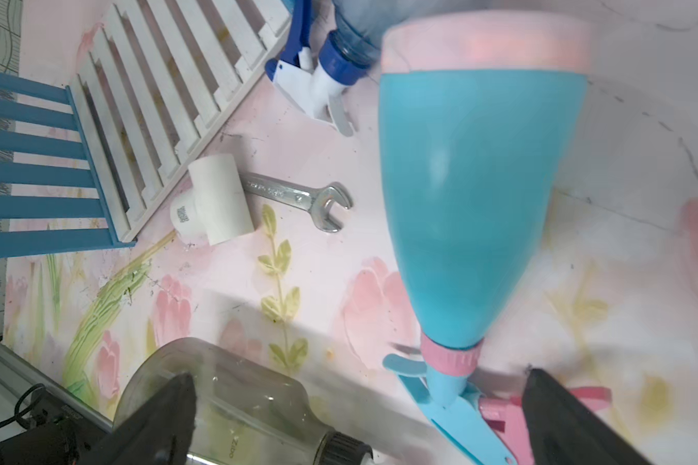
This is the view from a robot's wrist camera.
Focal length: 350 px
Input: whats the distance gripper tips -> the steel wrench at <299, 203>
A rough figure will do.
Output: About 173 mm.
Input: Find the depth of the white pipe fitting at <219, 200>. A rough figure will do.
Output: About 257 mm.
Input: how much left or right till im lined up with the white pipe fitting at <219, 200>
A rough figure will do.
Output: Left: 103 mm.
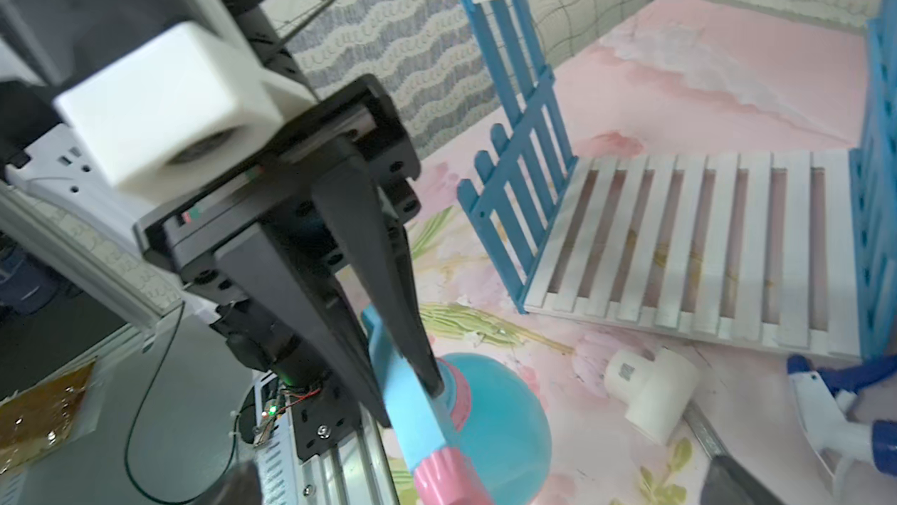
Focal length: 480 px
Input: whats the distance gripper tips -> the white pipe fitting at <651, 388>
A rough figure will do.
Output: About 313 mm.
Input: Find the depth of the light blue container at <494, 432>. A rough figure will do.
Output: About 189 mm.
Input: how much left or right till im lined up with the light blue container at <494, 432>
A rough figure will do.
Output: Right: 6 mm.
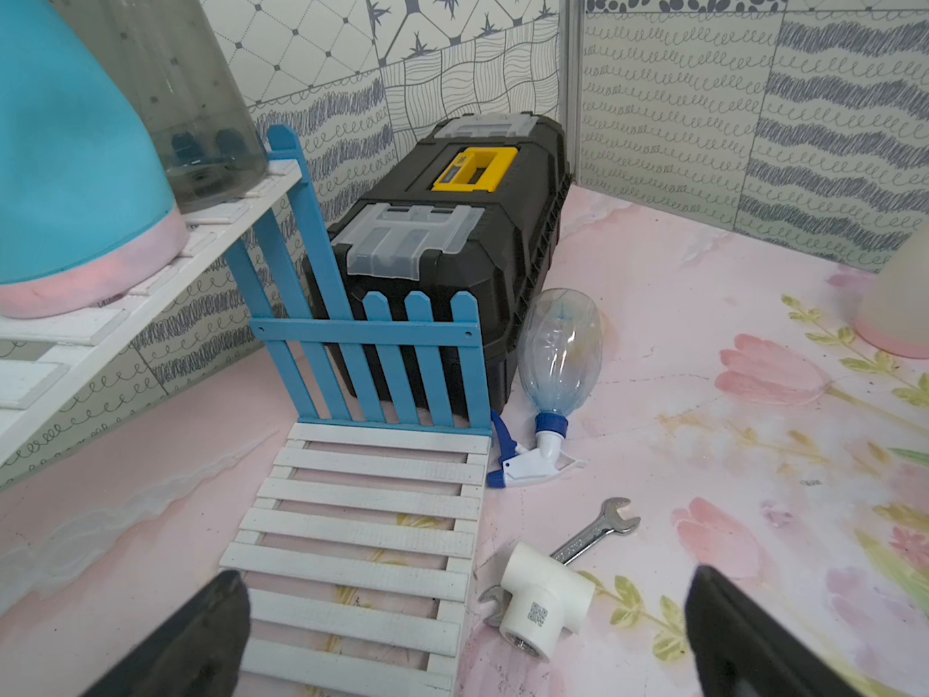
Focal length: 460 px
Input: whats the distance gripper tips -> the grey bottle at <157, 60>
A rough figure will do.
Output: About 263 mm.
